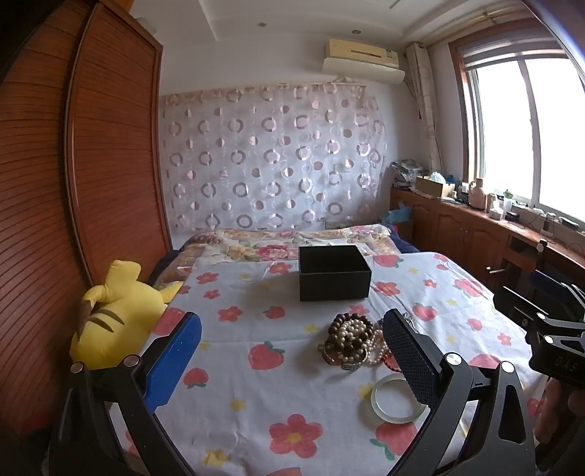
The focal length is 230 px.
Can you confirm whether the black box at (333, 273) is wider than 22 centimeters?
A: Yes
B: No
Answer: B
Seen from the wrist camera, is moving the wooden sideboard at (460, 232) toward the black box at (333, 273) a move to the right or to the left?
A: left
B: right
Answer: A
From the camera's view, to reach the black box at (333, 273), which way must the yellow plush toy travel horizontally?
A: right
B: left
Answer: A
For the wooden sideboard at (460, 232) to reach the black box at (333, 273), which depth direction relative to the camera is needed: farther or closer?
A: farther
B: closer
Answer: B
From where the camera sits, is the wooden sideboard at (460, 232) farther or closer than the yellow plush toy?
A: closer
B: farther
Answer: B
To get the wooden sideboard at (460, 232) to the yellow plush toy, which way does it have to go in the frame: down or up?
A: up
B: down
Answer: B
